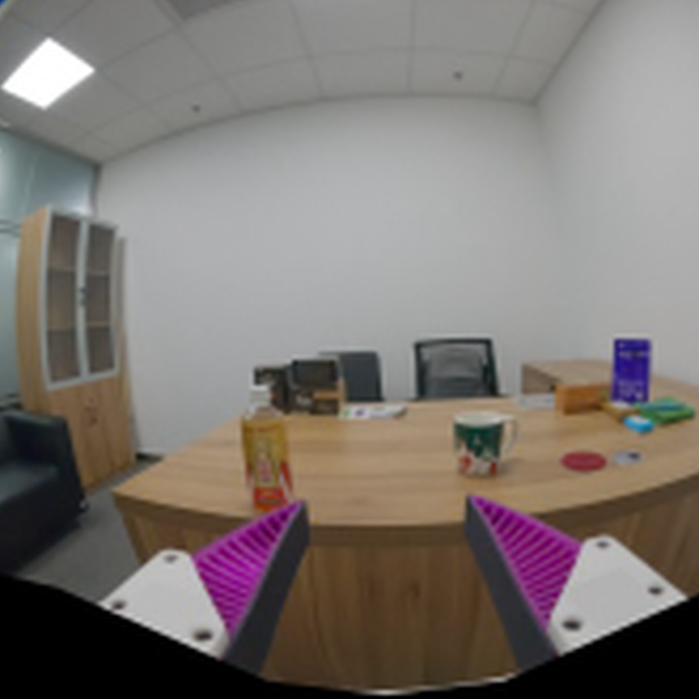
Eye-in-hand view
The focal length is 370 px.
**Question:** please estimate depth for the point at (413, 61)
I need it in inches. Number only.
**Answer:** 66.5

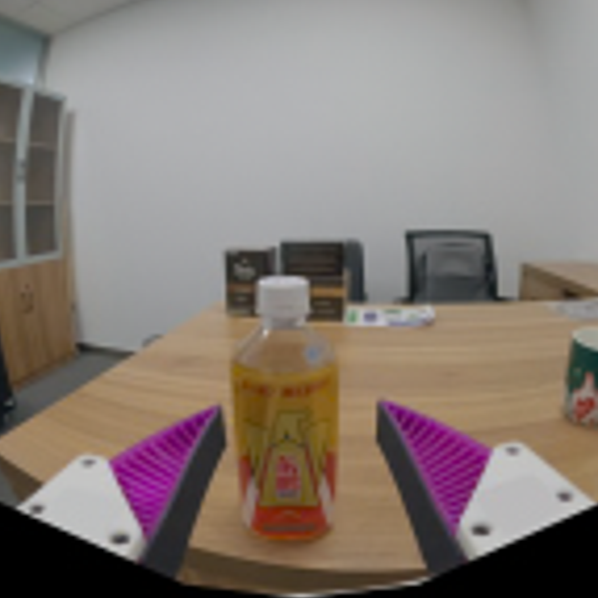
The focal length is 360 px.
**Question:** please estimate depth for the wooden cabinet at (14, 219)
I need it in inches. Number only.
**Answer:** 62.3

